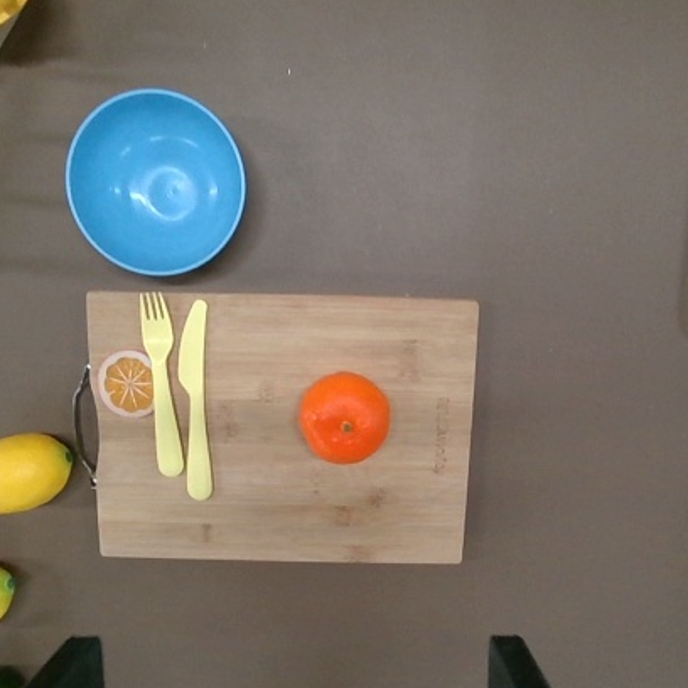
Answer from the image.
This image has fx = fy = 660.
The gripper should point straight at the orange located at (343, 417). How far must it move in each in-plane direction? Report lengths in centimeters. Format: JSON Count left and up as positive.
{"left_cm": -1, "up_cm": 2}

What is the forward (approach-axis) distance from the jaw tips to the orange located at (343, 417)? Report lengths in centimeters. Format: JSON
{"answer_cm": 35}

